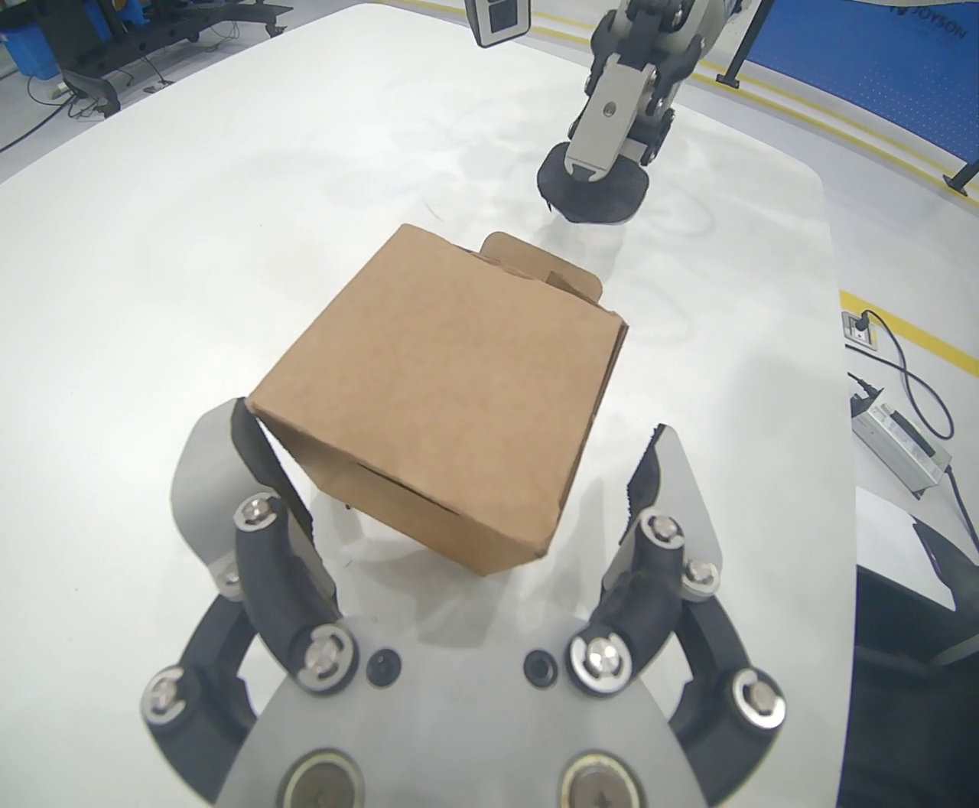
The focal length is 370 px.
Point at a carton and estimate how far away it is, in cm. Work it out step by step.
Location: (444, 399)
Edges: (322, 311), (583, 450)
Size in the image = sqrt((583 - 322)**2 + (450 - 311)**2) = 296 px
True size ~ 7.9 cm
Depth = focal length * true size / size in the image = 370 * 7.9 / 296 = 9.9 cm
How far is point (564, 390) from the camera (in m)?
0.10
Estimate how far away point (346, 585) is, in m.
0.14
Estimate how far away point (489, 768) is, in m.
0.05
